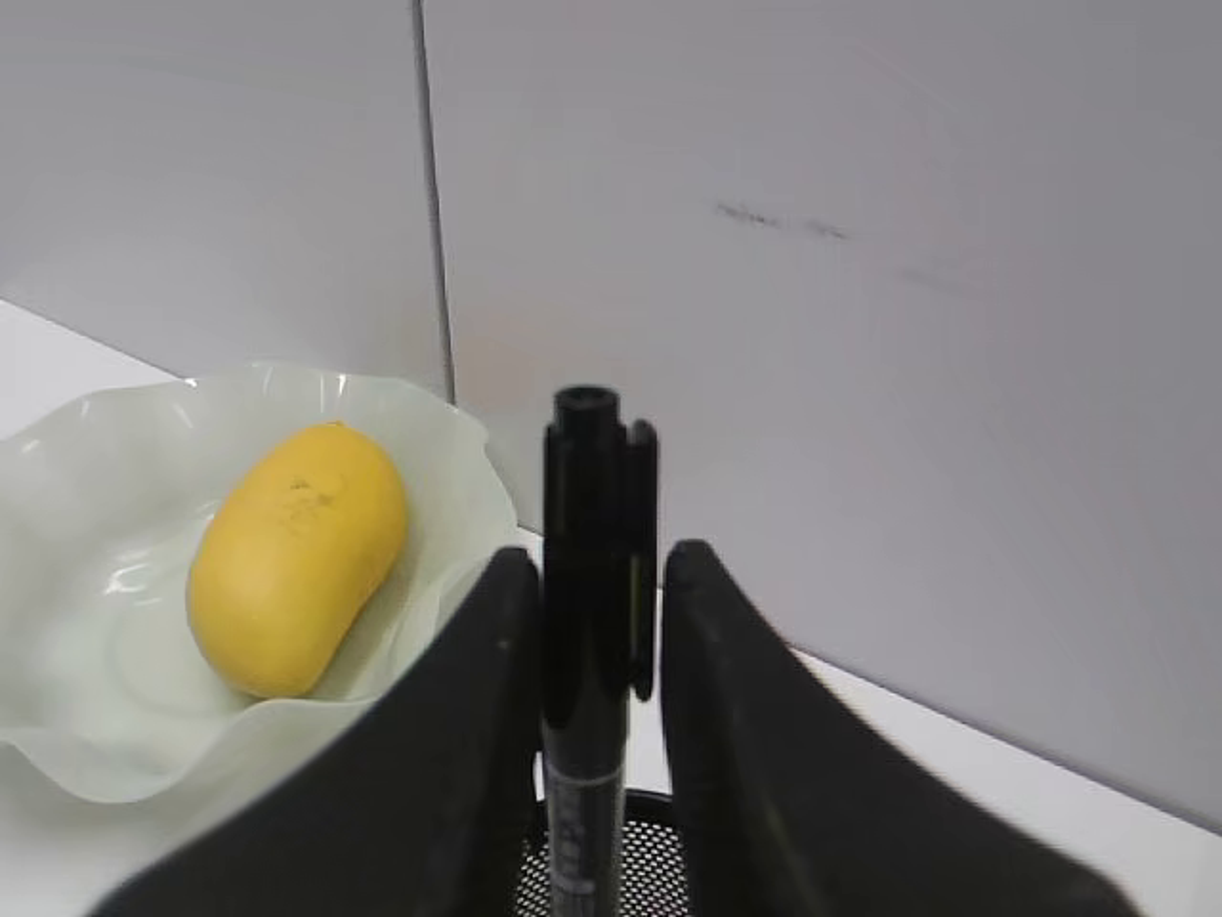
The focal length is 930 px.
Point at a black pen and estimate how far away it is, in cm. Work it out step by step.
Location: (600, 469)
Opposite edges: (545, 651), (652, 651)
Apparent size = 652 - 545 = 107 px
Physical size: about 1.3 cm
Distance from the camera = focal length * physical size / apparent size = 930 * 1.3 / 107 = 11.3 cm
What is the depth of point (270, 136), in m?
0.392
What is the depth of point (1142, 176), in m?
0.212
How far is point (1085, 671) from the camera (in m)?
0.286
